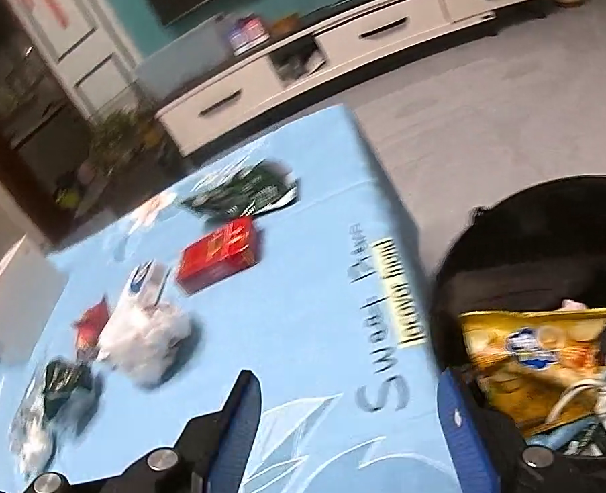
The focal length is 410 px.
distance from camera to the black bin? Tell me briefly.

Estimated at 237 millimetres.

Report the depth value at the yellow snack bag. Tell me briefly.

Approximately 253 millimetres.

